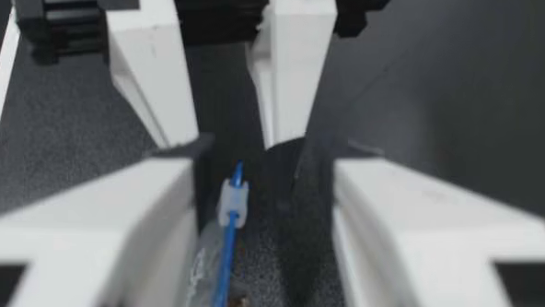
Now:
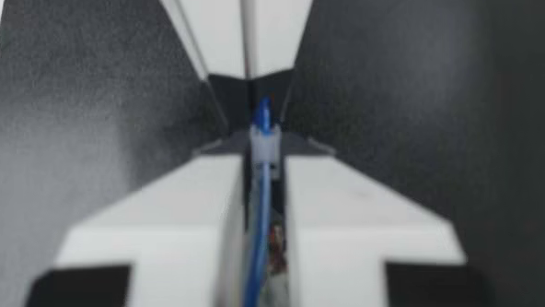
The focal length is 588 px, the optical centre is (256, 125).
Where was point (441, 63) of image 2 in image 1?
[392, 154]
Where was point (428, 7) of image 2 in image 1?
[378, 106]
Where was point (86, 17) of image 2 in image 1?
[76, 119]
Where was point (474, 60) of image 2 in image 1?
[421, 151]
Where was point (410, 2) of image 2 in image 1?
[362, 102]
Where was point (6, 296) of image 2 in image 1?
out of view
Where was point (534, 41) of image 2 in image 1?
[473, 133]
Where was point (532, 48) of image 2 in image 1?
[472, 139]
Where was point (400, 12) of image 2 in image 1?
[354, 111]
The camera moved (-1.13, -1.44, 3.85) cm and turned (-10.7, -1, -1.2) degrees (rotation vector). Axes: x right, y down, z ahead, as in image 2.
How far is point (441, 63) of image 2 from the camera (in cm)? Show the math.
Same point in image 1: (392, 154)
Lens distortion: small
Without the rotation = (392, 154) rotated by (10.7, 1, 1.2) degrees = (405, 47)
Shift in x = 405 − 441 = -36 px
Pixels from centre = 405 − 256 = 149 px
Depth = (focal length × move right − pixels from centre × move ahead) / shift = (588 × (-1.13) − 149 × 3.85) / (-36) = (-664.44 − 573.65) / (-36) = -1238.09 / (-36) = 34.4 cm
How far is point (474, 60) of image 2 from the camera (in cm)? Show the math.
Same point in image 1: (421, 151)
Lens distortion: small
Without the rotation = (421, 151) rotated by (10.7, 1, 1.2) degrees = (434, 44)
Shift in x = 434 − 474 = -40 px
Pixels from centre = 434 − 256 = 178 px
Depth = (focal length × move right − pixels from centre × move ahead) / shift = (588 × (-1.13) − 178 × 3.85) / (-40) = (-664.44 − 685.3) / (-40) = -1349.74 / (-40) = 33.7 cm
